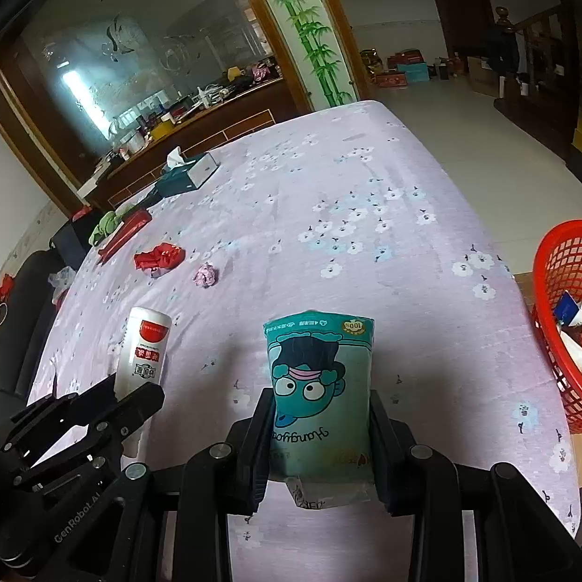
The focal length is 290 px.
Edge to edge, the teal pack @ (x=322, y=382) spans 3 centimeters.
